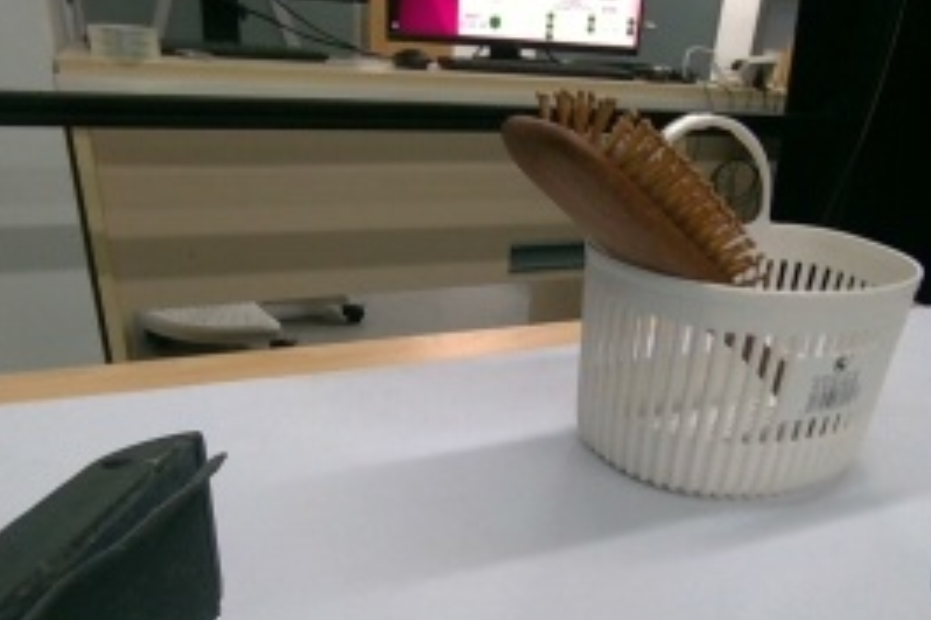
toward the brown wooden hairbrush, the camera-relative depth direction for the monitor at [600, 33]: closer
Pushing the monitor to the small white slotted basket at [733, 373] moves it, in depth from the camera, closer
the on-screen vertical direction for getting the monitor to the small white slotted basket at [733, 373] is down
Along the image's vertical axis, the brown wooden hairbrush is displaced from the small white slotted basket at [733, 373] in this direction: up.
